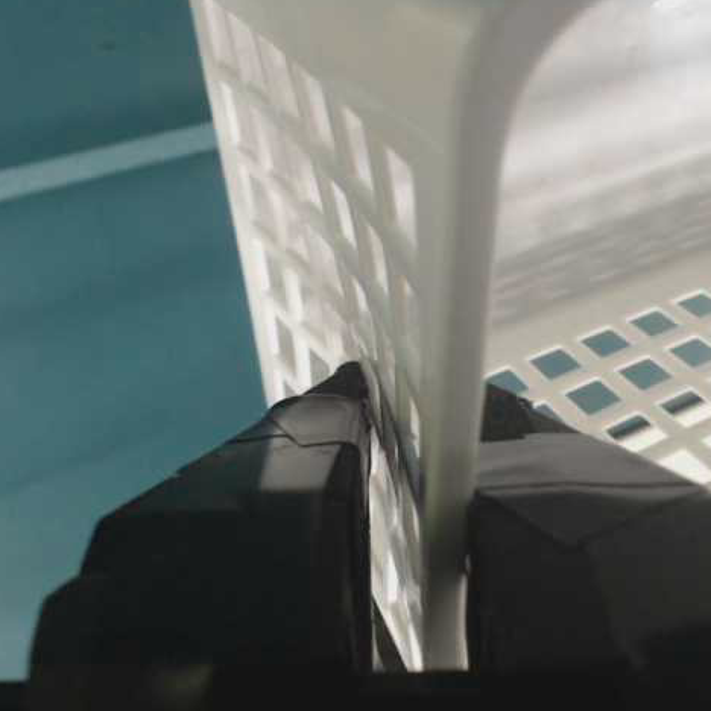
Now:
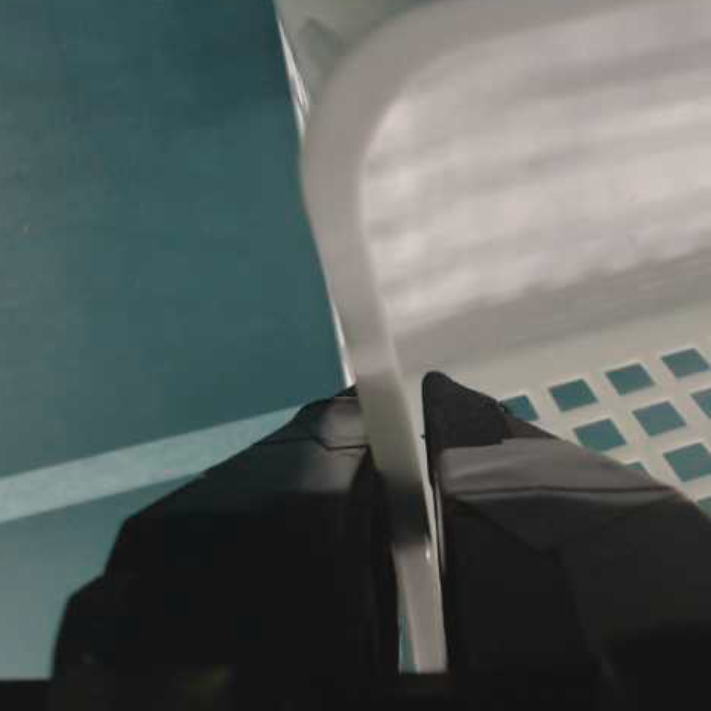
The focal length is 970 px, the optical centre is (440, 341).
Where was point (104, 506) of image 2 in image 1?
out of view
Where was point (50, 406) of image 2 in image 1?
out of view
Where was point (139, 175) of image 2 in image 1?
out of view
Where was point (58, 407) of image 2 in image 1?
out of view
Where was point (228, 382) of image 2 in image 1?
out of view
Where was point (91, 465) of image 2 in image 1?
out of view
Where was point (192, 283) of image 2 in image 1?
out of view
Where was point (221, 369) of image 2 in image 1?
out of view
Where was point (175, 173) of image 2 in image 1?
out of view
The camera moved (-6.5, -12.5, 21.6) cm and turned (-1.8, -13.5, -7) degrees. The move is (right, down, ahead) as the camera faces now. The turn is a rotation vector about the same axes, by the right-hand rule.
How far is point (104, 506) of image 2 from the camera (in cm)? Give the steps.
In image 1: out of view, so can't triangulate
Estimated depth ~ 25.2 cm
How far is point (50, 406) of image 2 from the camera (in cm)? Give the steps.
In image 1: out of view, so can't triangulate
Estimated depth ~ 23.6 cm
